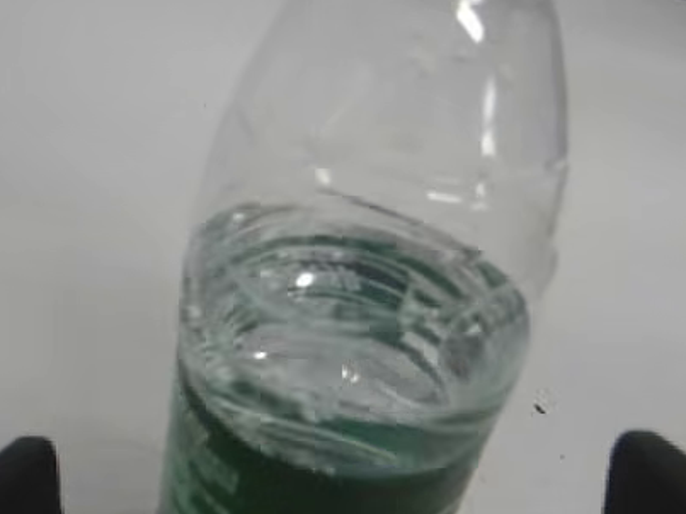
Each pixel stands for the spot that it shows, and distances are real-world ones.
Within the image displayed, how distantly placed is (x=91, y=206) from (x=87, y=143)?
4.4 cm

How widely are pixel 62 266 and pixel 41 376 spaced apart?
5.2 cm

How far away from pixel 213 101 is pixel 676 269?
0.705 feet

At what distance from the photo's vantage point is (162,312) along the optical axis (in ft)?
0.89

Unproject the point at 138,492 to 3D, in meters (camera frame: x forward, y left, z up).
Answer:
(0.215, 0.053, -0.061)

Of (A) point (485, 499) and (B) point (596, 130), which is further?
(B) point (596, 130)

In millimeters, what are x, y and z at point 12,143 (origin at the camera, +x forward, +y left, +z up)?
(332, 132, 45)

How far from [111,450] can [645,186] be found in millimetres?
273

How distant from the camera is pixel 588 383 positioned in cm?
27.7

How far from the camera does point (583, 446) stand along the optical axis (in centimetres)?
25.3

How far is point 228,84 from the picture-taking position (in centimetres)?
40.6

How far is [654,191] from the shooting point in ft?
1.27

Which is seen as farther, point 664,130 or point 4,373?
point 664,130

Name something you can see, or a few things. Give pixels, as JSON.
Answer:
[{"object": "cestbon bottle", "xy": [366, 382]}]

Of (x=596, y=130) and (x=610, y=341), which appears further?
(x=596, y=130)

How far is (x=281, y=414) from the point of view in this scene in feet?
0.42

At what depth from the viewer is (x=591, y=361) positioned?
0.28 m

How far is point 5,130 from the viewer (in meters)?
0.34
